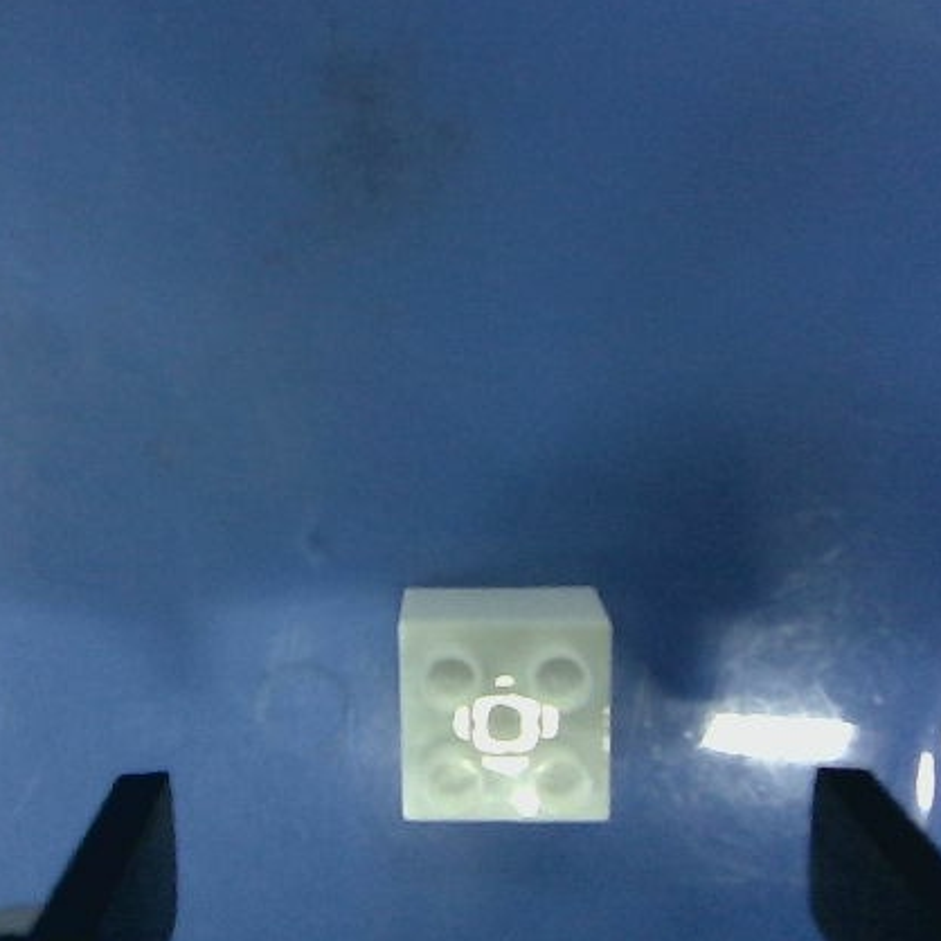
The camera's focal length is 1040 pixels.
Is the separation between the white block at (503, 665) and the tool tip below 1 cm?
No.
